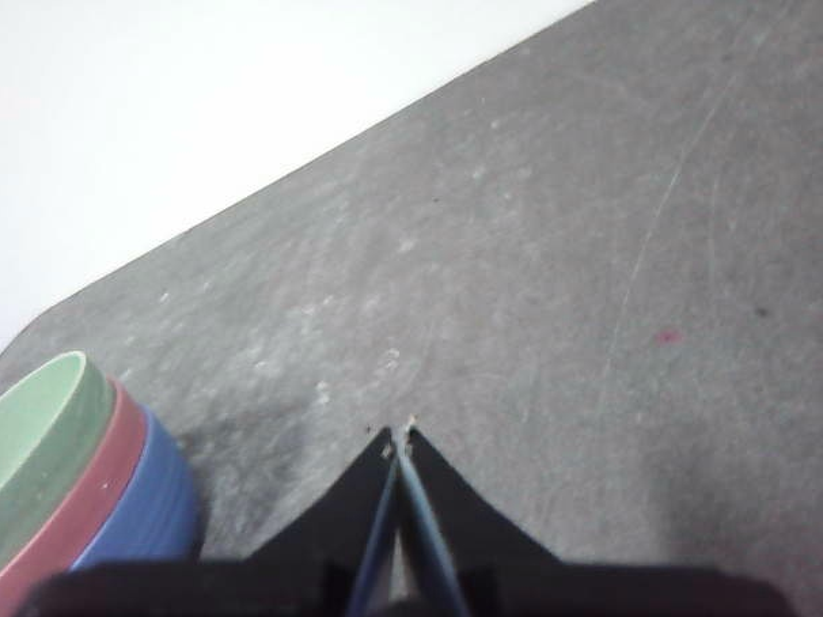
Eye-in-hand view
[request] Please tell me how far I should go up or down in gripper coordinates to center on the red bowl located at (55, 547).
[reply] down by 10.1 cm
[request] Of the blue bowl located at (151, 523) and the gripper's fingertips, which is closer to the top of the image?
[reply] the gripper's fingertips
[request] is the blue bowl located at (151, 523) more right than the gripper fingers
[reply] no
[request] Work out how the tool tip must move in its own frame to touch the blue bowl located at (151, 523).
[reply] left by 11.4 cm, down by 11.6 cm, forward by 11.7 cm
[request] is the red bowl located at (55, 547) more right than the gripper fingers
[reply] no
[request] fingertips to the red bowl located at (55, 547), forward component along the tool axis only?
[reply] 8.4 cm
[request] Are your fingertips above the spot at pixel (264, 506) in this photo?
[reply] yes
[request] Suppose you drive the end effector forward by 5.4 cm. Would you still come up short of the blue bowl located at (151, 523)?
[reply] yes
